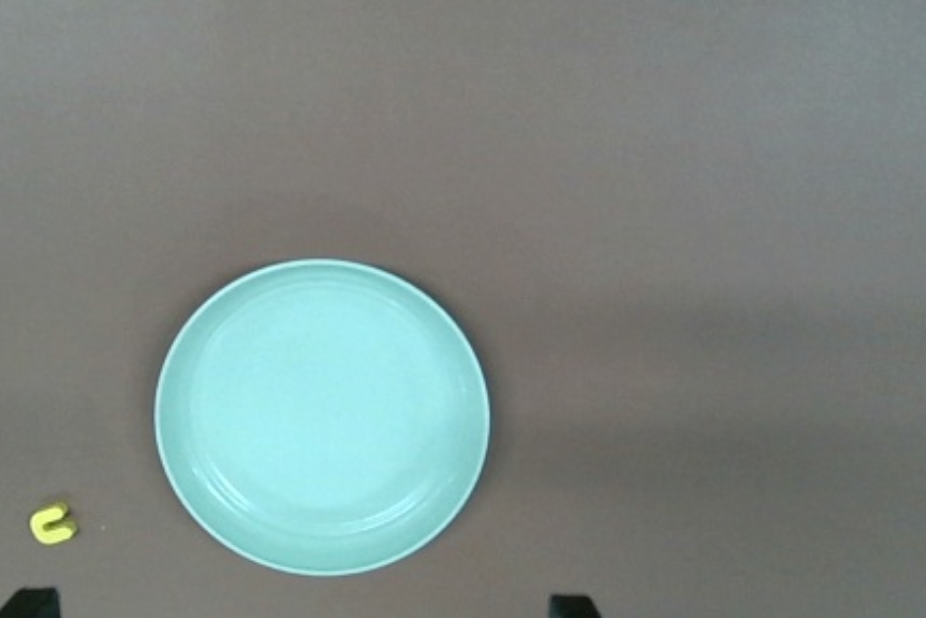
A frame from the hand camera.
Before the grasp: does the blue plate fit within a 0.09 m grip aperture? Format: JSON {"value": false}
